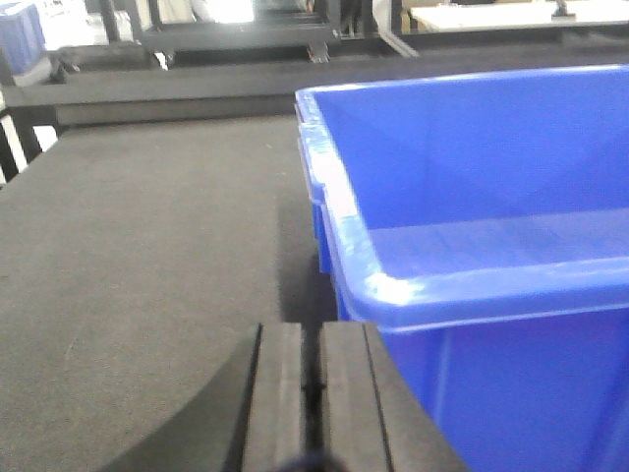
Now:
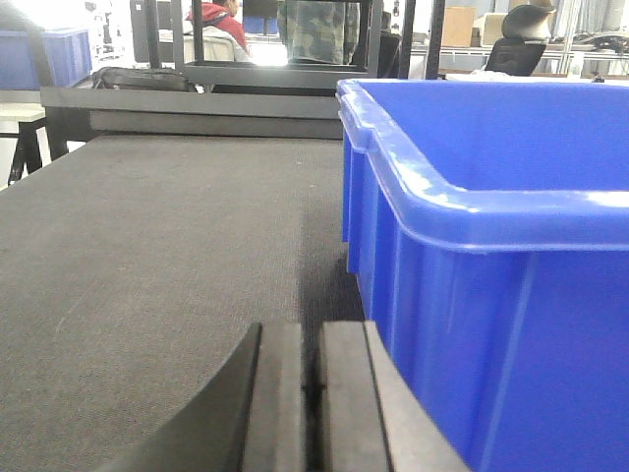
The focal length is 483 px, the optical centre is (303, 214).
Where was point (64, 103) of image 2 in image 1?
[28, 102]
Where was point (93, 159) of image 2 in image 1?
[67, 161]
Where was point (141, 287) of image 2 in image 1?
[135, 305]
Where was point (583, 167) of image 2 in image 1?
[527, 153]
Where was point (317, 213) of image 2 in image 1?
[291, 205]
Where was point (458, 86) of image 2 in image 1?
[409, 87]
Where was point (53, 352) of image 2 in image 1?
[68, 381]
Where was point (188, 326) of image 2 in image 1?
[183, 342]
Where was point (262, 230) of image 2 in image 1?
[241, 230]
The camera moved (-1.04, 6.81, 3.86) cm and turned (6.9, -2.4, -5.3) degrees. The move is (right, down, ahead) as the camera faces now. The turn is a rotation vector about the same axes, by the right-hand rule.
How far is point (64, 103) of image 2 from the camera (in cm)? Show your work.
Match in image 1: (28, 102)
Lens distortion: small
Without the rotation = (28, 102) rotated by (-6.9, 2.4, 5.3) degrees = (68, 141)
Parallax in y = 141 − 103 = 38 px
Pixels from centre = 141 − 214 = -73 px
Depth = (focal length × move down − pixels from centre × move ahead) / parallax = (483 × 6.81 − (-73) × 3.86) / 38 = (3289.23 − (-281.78)) / 38 = 3571.01 / 38 = 94.0 cm
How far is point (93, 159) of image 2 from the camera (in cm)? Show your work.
Match in image 1: (67, 161)
Lens distortion: small
Without the rotation = (67, 161) rotated by (-6.9, 2.4, 5.3) degrees = (96, 200)
Parallax in y = 200 − 159 = 41 px
Pixels from centre = 200 − 214 = -14 px
Depth = (focal length × move down − pixels from centre × move ahead) / parallax = (483 × 6.81 − (-14) × 3.86) / 41 = (3289.23 − (-54.04)) / 41 = 3343.27 / 41 = 81.5 cm
